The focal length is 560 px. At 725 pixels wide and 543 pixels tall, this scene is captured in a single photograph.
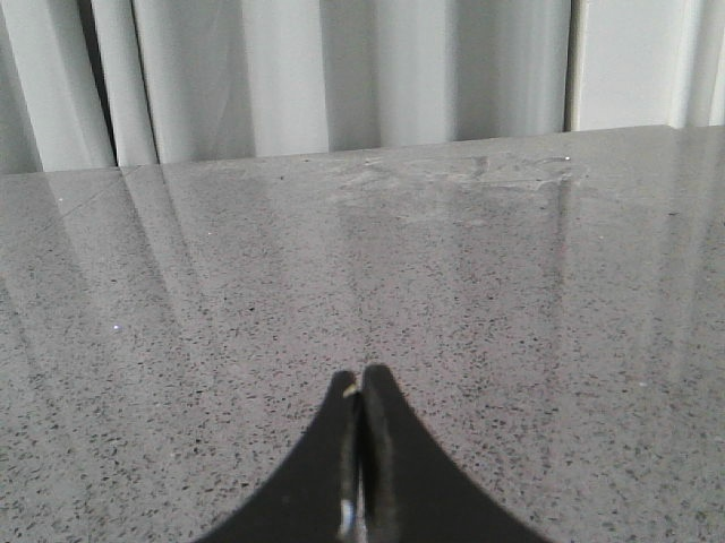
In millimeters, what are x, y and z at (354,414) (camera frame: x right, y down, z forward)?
(-1, 26, 92)

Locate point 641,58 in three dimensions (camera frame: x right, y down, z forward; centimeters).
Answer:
(33.3, -23.6, 66.2)

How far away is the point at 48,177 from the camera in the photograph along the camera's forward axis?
722 mm

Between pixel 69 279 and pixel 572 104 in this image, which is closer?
pixel 69 279

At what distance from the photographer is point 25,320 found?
0.36 metres

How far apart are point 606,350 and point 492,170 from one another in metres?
0.34

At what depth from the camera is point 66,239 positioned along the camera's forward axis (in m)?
0.50

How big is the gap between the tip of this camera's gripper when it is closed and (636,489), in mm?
140

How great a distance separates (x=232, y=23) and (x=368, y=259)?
42.1cm

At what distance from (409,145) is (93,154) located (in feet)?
1.36

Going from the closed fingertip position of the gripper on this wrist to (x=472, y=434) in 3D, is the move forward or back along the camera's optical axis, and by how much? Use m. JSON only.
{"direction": "forward", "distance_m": 0.119}

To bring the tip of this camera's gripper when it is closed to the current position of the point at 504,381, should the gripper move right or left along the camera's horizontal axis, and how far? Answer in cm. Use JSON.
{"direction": "right", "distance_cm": 6.6}

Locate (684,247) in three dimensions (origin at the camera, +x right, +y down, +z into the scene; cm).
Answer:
(22.2, -0.8, 38.3)

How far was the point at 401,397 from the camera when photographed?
0.323 ft

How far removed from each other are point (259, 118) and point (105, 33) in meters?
0.20

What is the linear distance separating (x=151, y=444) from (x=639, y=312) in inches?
10.24

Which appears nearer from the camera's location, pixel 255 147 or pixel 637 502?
pixel 637 502

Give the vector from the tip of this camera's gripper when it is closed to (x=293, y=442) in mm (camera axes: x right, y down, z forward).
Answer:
(-31, 47, 122)

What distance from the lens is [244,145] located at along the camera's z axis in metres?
0.75

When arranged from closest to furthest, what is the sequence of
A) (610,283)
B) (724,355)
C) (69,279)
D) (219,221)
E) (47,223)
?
1. (724,355)
2. (610,283)
3. (69,279)
4. (219,221)
5. (47,223)

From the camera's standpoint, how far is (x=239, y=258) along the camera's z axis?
16.85 inches

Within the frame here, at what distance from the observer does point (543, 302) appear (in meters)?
0.33

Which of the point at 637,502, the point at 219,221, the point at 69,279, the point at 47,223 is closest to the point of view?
the point at 637,502

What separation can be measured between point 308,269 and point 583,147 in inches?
15.89

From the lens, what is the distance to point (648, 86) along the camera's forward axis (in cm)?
67.6

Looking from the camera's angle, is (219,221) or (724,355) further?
(219,221)

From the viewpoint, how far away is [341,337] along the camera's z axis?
31.2cm
